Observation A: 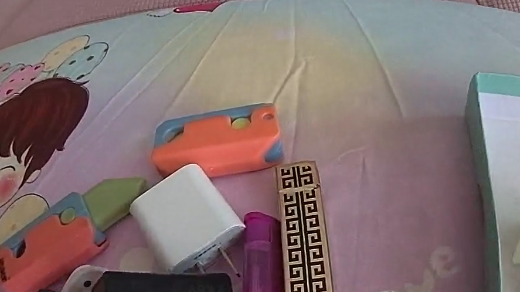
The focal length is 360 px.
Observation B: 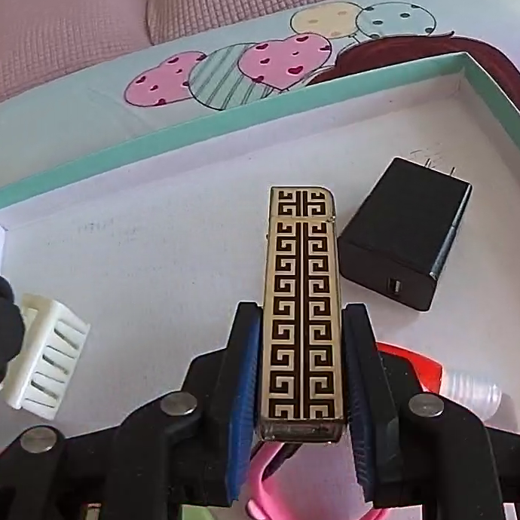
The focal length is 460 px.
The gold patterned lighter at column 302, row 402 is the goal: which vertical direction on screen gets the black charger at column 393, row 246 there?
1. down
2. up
1
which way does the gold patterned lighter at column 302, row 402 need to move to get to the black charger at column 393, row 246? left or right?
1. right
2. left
1
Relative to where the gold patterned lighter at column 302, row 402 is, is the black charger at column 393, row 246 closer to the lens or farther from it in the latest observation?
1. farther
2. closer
1
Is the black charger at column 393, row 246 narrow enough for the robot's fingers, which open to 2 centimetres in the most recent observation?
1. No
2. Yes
1
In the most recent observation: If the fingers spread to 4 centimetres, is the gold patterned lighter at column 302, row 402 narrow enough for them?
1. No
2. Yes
2
